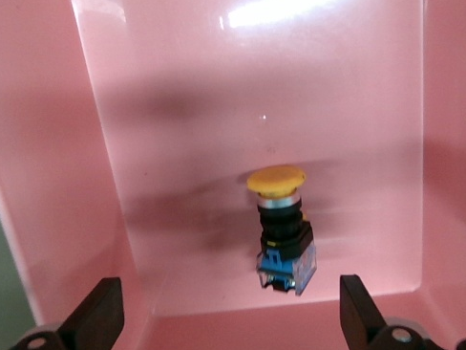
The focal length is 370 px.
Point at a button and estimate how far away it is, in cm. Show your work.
Location: (281, 224)
Edge pixels: (275, 165), (289, 291)
Apparent size = √((289 − 275)² + (291 − 165)²) = 127 px
Actual size ≈ 8.5 cm
Distance from the camera = focal length × actual size ÷ apparent size = 370 × 8.5 ÷ 127 = 24.8 cm
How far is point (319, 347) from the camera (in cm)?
25.9
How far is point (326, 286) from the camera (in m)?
0.293
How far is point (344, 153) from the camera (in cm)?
26.0
